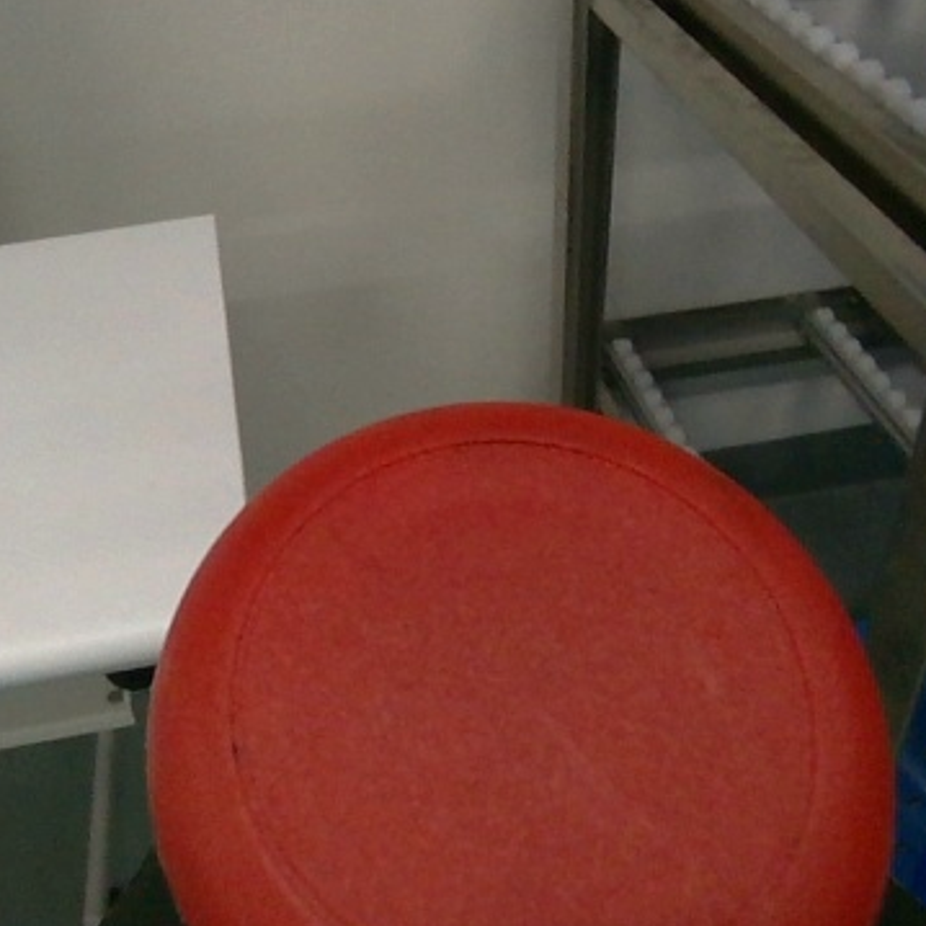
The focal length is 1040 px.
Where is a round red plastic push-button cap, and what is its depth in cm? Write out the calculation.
Pixel: (519, 723)
Endpoints: (153, 713), (880, 713)
Size in the image = 880 - 153 = 727 px
Physical size ~ 4.7 cm
Distance from the camera = focal length * physical size / size in the image = 1040 * 4.7 / 727 = 6.7 cm
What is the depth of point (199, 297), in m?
0.754
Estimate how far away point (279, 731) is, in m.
0.065
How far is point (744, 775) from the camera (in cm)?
6.4
